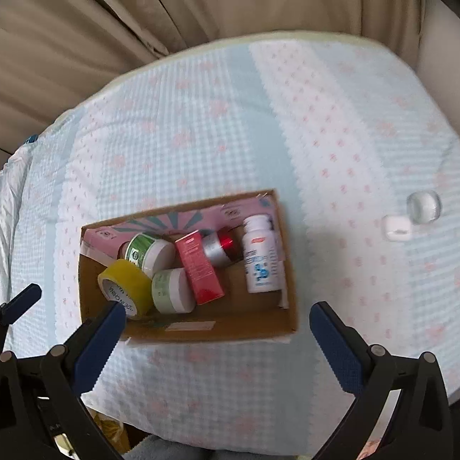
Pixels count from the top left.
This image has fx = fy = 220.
Check this for me: is the pale green jar @ 171,289 narrower than 3.2 cm? Yes or no?
=> no
Seen from the wrist camera, is moving the white bottle toward the pale green jar @ 171,289 a move to the right or to the left?
=> left
Reply with right or left: which side of the green-labelled jar @ 148,253 is the small white case @ 396,228 on in the image?
=> right
To place the open cardboard box @ 290,311 at the yellow tape roll, which direction across the image would it travel, left or right?
=> left
If you use the open cardboard box @ 290,311 as a reference, is the red carton @ 200,270 on the left or the right in the photo?
=> left
